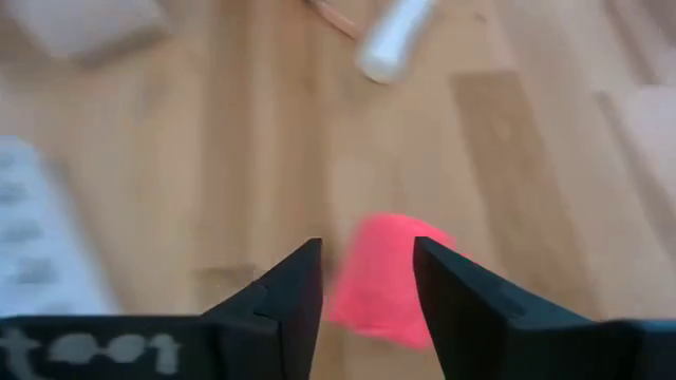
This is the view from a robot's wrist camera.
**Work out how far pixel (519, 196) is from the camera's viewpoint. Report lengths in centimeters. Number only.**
20.1

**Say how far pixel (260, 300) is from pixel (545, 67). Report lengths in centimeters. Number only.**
25.6

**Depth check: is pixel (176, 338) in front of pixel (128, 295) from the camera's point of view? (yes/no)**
yes

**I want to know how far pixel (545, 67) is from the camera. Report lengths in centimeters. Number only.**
23.5

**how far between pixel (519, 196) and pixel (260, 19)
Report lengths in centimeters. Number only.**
22.6

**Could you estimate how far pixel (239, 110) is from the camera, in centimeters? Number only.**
23.3

